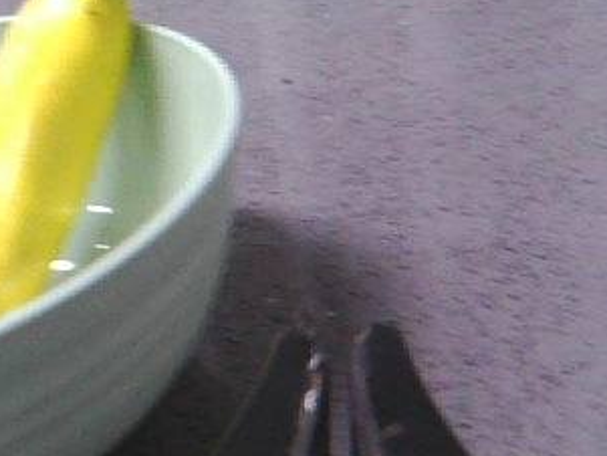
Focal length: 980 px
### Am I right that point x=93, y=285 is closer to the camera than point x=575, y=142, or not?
yes

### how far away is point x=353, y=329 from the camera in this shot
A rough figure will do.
~33 centimeters

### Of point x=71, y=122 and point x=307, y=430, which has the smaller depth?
point x=307, y=430

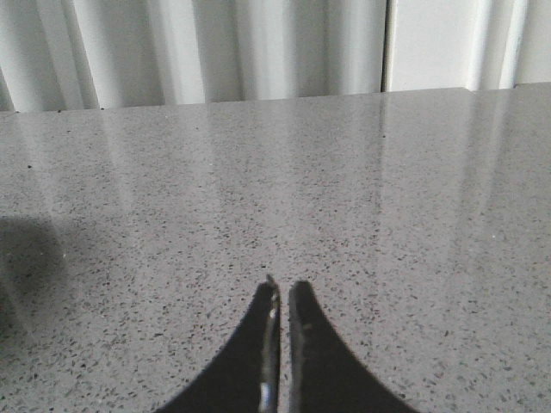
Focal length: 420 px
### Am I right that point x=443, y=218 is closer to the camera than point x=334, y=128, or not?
yes

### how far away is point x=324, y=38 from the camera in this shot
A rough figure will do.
~62 centimeters

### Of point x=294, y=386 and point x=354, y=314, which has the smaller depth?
point x=294, y=386

